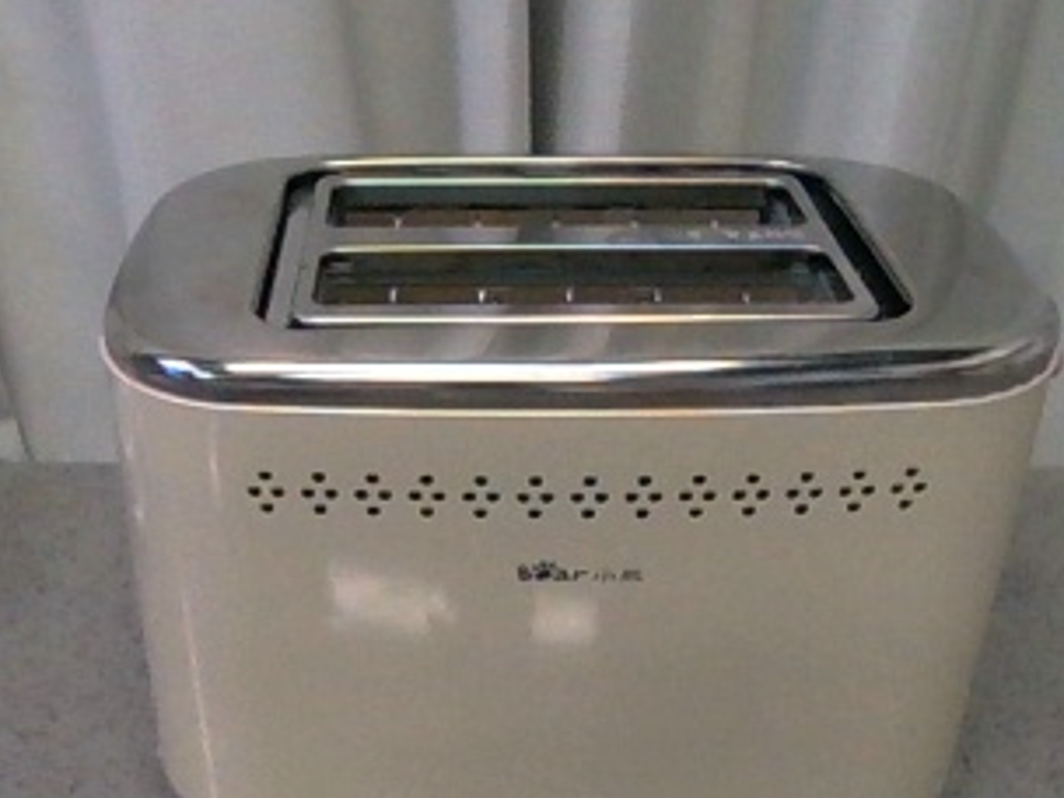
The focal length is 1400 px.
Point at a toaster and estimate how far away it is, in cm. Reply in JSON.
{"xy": [572, 495], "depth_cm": 34.2}
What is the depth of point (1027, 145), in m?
0.610
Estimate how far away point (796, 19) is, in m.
0.573
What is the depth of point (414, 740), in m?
0.387
